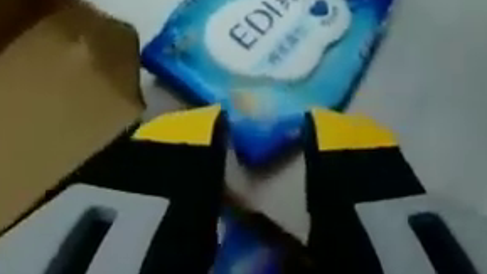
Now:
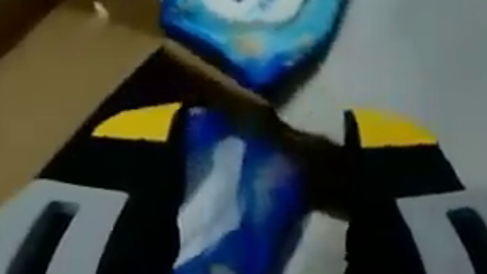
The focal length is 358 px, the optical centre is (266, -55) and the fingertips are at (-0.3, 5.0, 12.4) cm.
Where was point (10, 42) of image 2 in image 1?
out of view
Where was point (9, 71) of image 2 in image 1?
out of view
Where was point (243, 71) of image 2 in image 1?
[239, 136]
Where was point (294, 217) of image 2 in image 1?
out of view
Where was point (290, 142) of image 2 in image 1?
[273, 233]
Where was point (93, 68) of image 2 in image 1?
[71, 112]
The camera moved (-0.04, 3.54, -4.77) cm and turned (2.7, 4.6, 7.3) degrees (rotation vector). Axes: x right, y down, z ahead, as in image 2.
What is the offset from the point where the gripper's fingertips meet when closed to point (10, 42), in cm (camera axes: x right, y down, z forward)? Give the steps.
Same point in image 1: out of view, so can't triangulate
Depth ≈ 22.6 cm
Right of the camera ≈ -20.5 cm
Down from the camera ≈ 7.8 cm
From the fingertips = (right, down, depth) - fingertips = (-20.5, 7.8, 22.6) - (-0.3, 5.0, 12.4) = (-20.2, 2.8, 10.2) cm
If I closed now, would that point be between the fingertips? no
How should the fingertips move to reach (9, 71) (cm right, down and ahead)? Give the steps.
Same point in image 1: out of view, so can't triangulate
Depth ≈ 19.7 cm
Right of the camera ≈ -18.5 cm
Down from the camera ≈ 9.1 cm
From the fingertips = (right, down, depth) - fingertips = (-18.5, 9.1, 19.7) - (-0.3, 5.0, 12.4) = (-18.2, 4.1, 7.3) cm
If I closed now, would that point be between the fingertips? no
